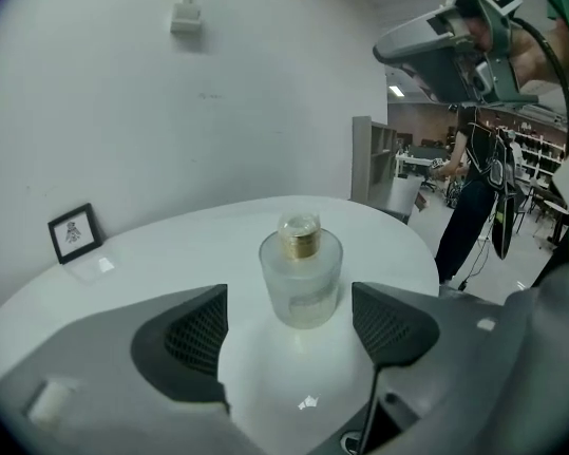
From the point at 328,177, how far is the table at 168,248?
34.1 in
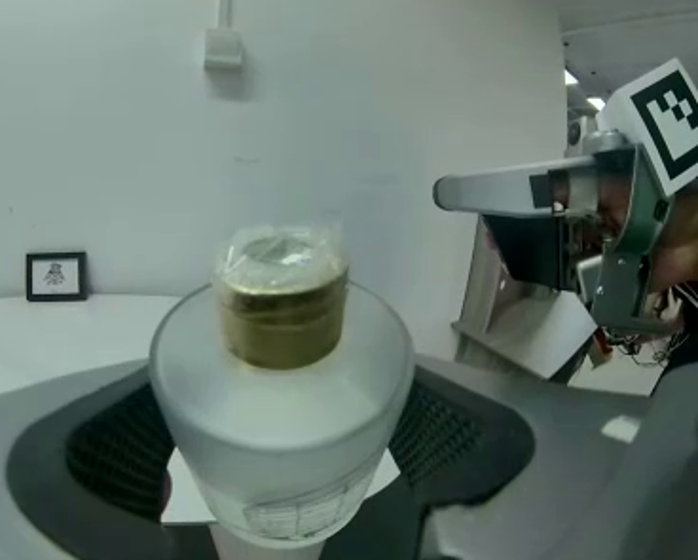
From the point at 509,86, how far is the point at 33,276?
74.0 in
